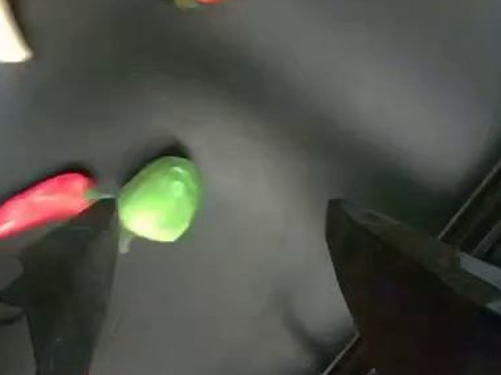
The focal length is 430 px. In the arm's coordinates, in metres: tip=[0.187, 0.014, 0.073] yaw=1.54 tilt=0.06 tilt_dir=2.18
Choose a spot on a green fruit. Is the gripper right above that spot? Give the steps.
Green fruit: pixel (161, 195)
Where the gripper would land: (208, 132)
Gap right in the picture: about -0.020 m
Gap up in the picture: about -0.019 m
Picture right, in the arm's axes = (cos(yaw), sin(yaw)) = (cos(1.54), sin(1.54)) = (0.031, 1.000)
Picture up, in the arm's axes = (-sin(yaw), cos(yaw)) = (-1.000, 0.031)
Move = gap right * picture right + gap up * picture up = -0.020 * (0.031, 1.000) + (-0.019) * (-1.000, 0.031) = (0.018, -0.021) m
Target = tip + move = (0.187, 0.014) + (0.018, -0.021) = (0.205, -0.007) m
Length of the move = sqrt(0.018^2 + (-0.021)^2) = 0.028 m
Lined up (within 0.02 m)? 0.028 >= 0.02, so no
